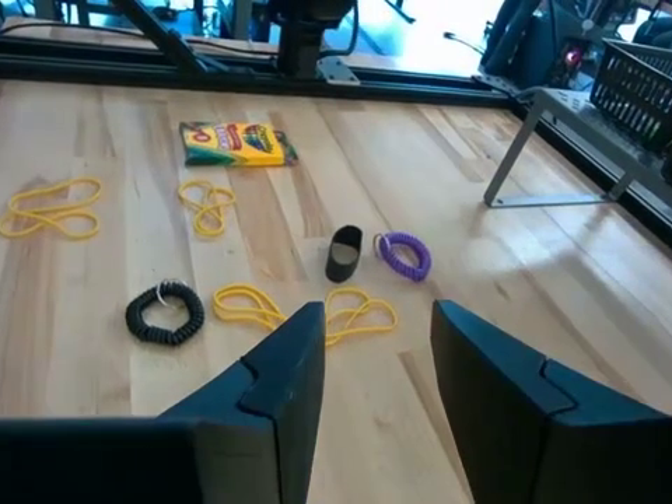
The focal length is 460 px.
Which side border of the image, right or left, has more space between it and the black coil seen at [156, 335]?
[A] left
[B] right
B

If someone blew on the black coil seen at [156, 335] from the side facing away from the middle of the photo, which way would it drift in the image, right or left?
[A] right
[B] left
A

